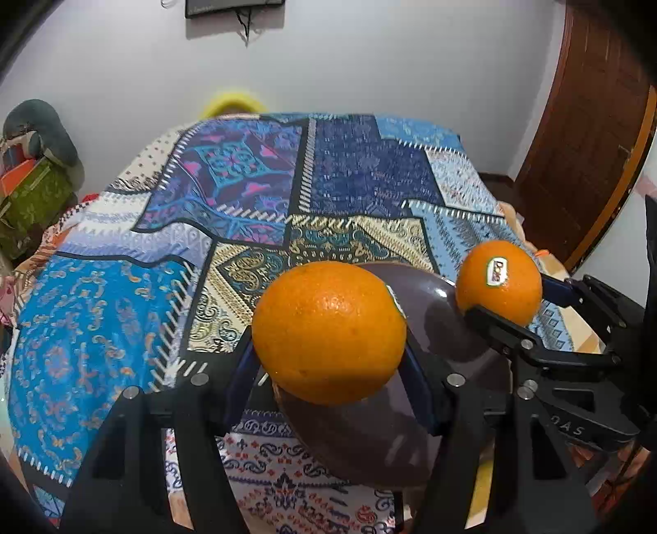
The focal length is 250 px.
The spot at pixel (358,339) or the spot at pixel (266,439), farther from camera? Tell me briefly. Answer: That's the spot at pixel (266,439).
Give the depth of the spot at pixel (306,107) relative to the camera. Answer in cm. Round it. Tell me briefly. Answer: It's 101 centimetres away.
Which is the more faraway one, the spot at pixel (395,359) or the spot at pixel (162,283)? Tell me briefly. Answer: It's the spot at pixel (162,283).
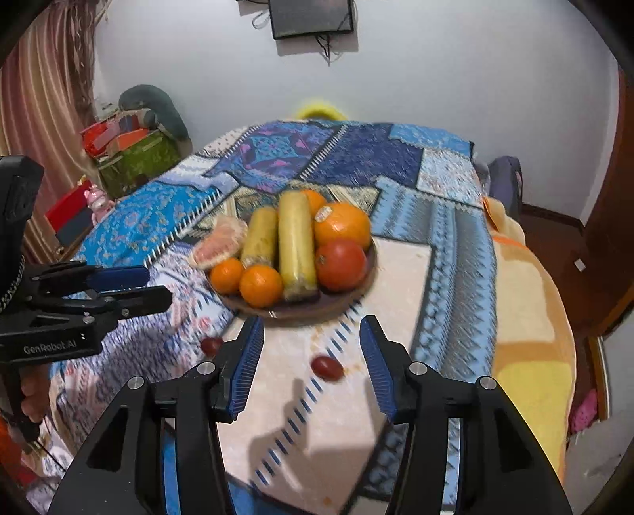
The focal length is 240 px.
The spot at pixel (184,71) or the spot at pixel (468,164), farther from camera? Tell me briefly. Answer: That's the spot at pixel (184,71).
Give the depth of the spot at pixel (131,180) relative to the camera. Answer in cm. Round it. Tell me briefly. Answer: It's 113 centimetres away.
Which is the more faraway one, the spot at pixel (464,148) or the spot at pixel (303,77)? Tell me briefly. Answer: It's the spot at pixel (303,77).
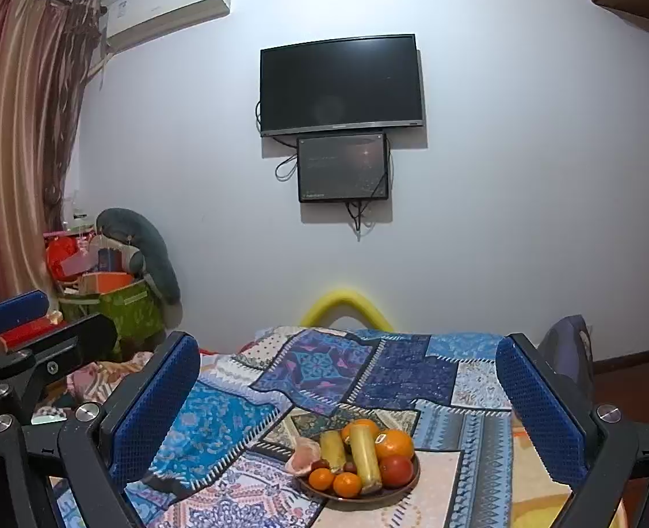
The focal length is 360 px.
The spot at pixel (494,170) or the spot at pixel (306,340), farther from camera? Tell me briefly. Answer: That's the spot at pixel (494,170).
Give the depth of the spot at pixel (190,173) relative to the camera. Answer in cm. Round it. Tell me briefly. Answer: It's 170 centimetres away.
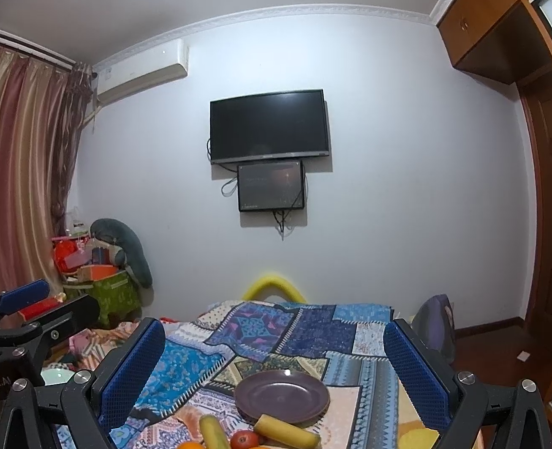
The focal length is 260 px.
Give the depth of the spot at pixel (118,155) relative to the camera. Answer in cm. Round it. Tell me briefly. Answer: It's 174 centimetres away.
